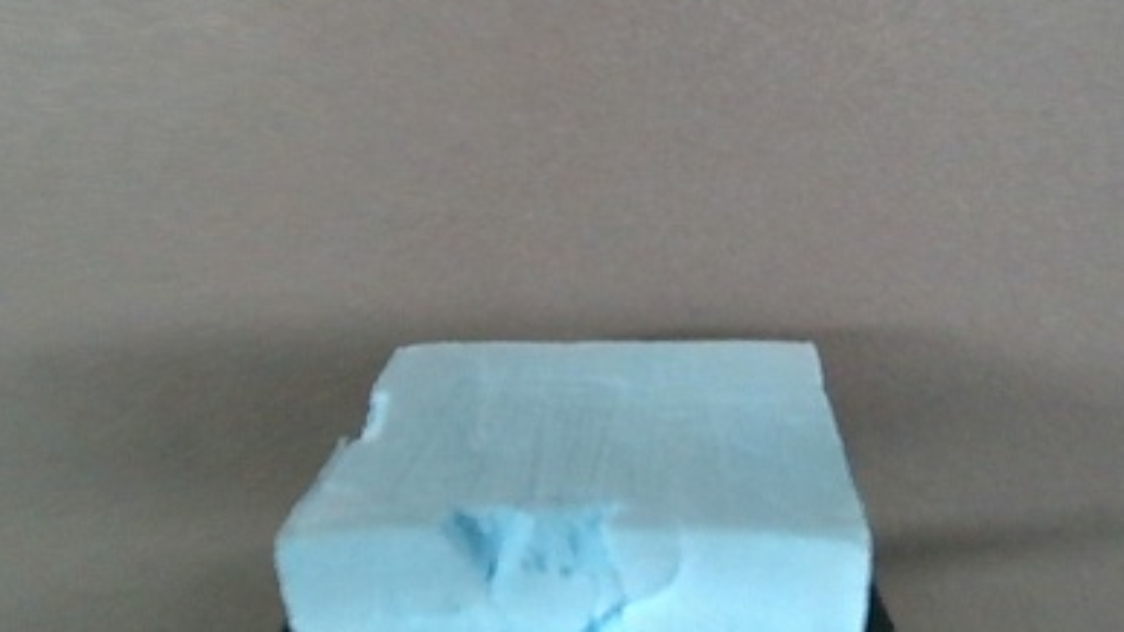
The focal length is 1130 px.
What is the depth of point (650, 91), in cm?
20.5
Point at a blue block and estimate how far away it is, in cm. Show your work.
Location: (578, 569)
Edge pixels: (289, 615), (863, 615)
Span in the image = 863 - 289 = 574 px
True span ≈ 6.0 cm
Depth = focal length * true span / span in the image = 1130 * 6.0 / 574 = 11.8 cm
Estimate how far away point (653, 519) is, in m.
0.117
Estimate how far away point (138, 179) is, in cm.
21.2
